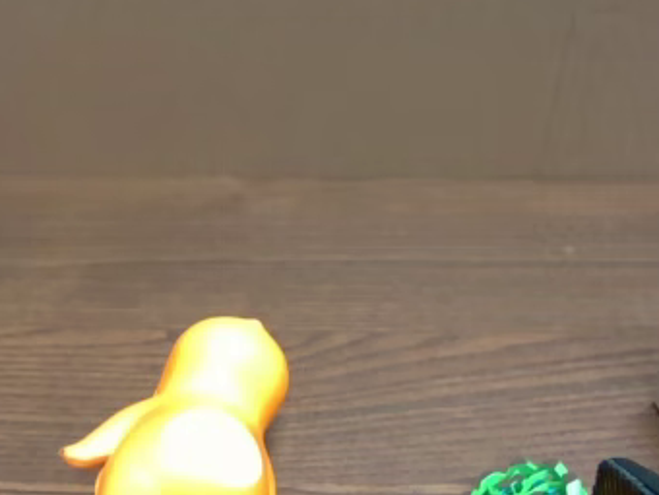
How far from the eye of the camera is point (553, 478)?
26.7 cm

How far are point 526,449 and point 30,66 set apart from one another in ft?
1.68

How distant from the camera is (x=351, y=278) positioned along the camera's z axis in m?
0.46

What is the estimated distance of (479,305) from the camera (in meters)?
0.44

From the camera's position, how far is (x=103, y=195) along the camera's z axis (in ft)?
1.87

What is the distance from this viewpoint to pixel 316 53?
559mm

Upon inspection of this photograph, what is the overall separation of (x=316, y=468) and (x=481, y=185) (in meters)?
0.38

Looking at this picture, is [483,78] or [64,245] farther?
[483,78]

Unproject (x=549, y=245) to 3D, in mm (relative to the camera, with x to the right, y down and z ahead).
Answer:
(175, -1, 515)

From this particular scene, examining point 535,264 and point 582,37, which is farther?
point 582,37

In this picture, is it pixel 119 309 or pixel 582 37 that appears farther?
pixel 582 37

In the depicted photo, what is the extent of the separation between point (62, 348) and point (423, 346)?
22.3 centimetres

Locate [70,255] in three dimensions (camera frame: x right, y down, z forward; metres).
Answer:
(-0.200, 0.006, 0.474)

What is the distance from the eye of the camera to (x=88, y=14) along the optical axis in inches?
20.99

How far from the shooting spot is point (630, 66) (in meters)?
0.58

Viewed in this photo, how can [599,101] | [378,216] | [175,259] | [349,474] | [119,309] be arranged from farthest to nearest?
[599,101] → [378,216] → [175,259] → [119,309] → [349,474]

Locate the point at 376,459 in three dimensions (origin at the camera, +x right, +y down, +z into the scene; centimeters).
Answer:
(2.3, 10.6, 31.5)

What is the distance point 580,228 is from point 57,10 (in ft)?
1.58

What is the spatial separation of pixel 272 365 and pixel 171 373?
0.05 meters

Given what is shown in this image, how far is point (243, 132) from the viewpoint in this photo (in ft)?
1.94

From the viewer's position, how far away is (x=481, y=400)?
35.4 cm

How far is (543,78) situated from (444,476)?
403 mm

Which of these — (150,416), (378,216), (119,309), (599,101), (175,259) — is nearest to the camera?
(150,416)
